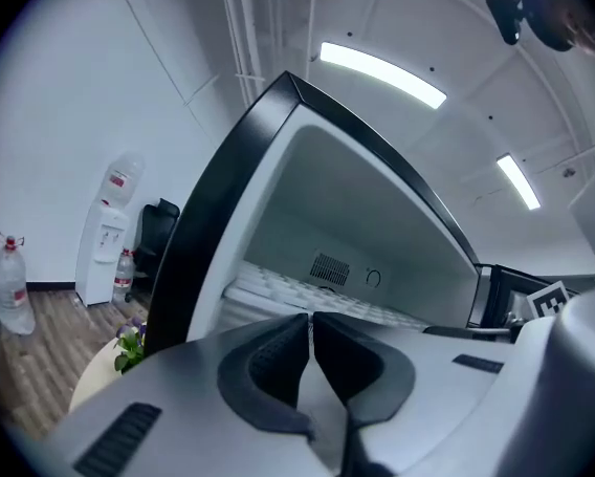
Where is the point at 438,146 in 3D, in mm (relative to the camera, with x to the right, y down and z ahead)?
(2501, -1678, 1979)

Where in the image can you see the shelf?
(287, 290)

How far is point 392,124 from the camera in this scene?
83.30 inches

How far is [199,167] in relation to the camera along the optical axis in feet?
6.566

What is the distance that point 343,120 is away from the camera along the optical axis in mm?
86

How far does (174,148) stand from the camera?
1.458 metres

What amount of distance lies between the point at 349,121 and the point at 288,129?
0.145ft

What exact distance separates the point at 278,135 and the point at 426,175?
416.6 cm

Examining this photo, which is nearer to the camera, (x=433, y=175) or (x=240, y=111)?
(x=240, y=111)

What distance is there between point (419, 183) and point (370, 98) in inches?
117.05

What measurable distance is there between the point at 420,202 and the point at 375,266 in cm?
27.0

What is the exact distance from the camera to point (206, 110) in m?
1.584

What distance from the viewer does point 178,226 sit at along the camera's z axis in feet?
0.210

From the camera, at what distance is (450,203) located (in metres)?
3.028

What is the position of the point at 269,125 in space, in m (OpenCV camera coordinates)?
(-0.015, -0.060, 0.073)

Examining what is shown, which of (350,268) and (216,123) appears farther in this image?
(216,123)

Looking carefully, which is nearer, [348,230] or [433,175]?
[348,230]

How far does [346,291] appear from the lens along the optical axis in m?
0.332
